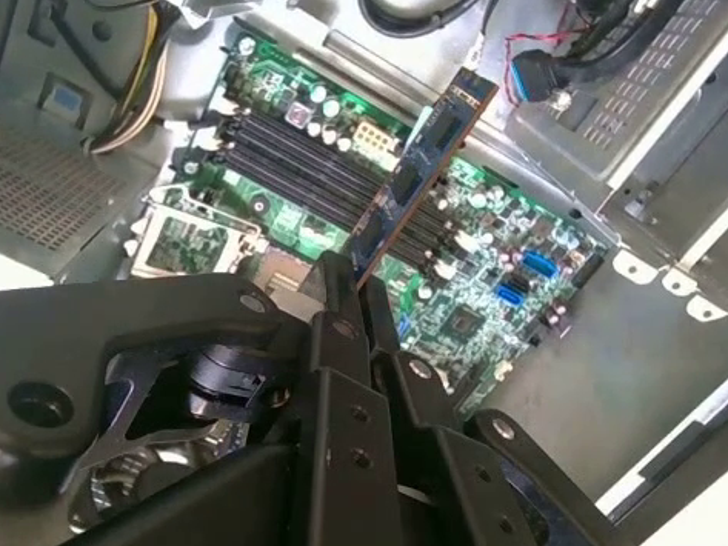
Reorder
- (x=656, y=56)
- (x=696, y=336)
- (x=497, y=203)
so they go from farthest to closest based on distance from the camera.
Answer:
1. (x=497, y=203)
2. (x=696, y=336)
3. (x=656, y=56)

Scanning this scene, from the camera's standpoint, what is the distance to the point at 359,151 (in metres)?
0.34

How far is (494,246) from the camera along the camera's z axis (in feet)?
1.21

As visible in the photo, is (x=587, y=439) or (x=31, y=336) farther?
(x=587, y=439)

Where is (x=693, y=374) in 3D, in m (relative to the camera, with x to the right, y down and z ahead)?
(0.147, 0.046, 0.278)

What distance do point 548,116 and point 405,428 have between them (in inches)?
9.16

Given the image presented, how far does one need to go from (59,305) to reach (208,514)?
0.04 metres

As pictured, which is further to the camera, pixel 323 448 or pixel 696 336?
pixel 696 336

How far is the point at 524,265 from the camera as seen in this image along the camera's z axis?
373mm

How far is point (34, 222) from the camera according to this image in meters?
0.24

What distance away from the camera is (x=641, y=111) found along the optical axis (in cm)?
22.8

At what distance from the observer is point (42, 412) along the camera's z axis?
6.7cm

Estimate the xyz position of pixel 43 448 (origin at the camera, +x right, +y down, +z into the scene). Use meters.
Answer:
(-0.034, 0.019, 0.062)

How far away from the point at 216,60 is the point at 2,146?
117mm

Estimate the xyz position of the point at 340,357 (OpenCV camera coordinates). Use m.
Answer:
(-0.004, 0.016, 0.113)

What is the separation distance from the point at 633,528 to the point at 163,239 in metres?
0.28

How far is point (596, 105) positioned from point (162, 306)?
221 mm

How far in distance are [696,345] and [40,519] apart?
0.29 m

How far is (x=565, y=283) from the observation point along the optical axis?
1.252 feet

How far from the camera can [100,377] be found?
7.5cm

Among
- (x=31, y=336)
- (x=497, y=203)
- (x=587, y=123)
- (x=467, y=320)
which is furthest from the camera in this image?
(x=467, y=320)

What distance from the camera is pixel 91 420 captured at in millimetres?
68

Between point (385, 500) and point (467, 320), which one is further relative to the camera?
point (467, 320)
